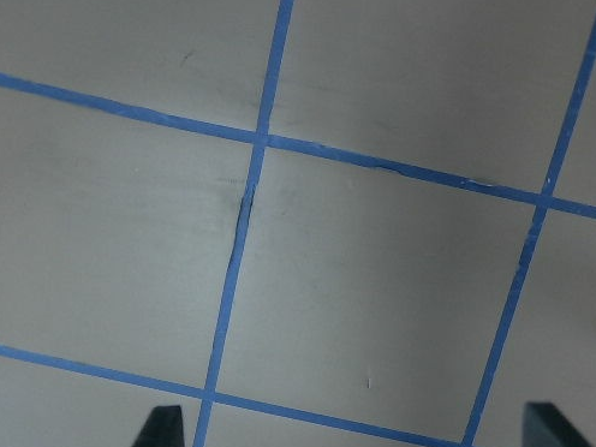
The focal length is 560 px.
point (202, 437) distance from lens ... 52.2 cm.
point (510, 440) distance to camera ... 51.1 cm.
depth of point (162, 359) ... 50.6 cm.
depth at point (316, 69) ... 44.5 cm.
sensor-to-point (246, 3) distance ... 43.5 cm.
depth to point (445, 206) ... 46.6 cm.
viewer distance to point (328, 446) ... 51.9 cm.
